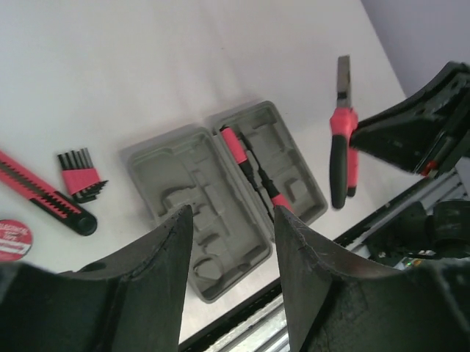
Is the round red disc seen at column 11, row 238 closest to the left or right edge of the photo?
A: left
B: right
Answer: A
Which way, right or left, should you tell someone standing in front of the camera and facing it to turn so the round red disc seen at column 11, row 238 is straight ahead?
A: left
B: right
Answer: B
